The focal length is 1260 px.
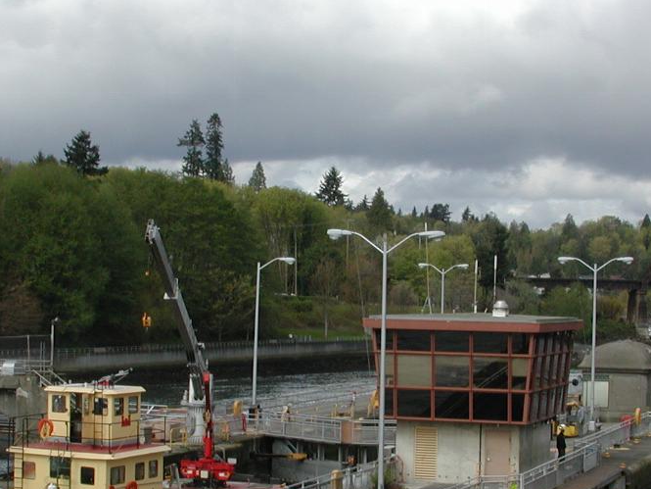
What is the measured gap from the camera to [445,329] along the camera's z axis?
42125 mm

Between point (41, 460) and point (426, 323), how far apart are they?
13265 mm

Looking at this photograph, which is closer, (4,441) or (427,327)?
(427,327)

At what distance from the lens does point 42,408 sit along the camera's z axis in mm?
61117

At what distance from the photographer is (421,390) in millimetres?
42628

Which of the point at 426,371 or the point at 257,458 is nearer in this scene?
the point at 426,371

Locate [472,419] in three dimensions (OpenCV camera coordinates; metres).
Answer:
(4.99, 5.96, 42.34)

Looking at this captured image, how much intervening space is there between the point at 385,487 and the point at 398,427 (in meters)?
3.40

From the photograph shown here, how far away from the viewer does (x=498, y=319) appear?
42.6 meters

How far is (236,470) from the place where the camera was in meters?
52.7

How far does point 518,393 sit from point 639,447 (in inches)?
685

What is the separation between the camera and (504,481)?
40996mm

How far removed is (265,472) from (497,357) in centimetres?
1662

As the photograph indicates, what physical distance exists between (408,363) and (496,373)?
3009 millimetres

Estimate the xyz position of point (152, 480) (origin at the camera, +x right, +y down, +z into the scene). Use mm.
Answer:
(-5568, 7589, 40222)

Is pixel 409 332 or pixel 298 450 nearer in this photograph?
pixel 409 332

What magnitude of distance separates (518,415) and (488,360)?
7.10 feet

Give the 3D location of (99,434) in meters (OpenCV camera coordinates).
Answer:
(-7.03, 5.91, 39.04)

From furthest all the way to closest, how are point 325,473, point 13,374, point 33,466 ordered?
1. point 13,374
2. point 325,473
3. point 33,466

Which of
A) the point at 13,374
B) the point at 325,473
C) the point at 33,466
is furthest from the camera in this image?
the point at 13,374

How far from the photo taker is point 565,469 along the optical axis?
44571mm

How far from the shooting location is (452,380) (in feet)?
139

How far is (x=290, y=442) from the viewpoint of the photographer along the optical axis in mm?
55391
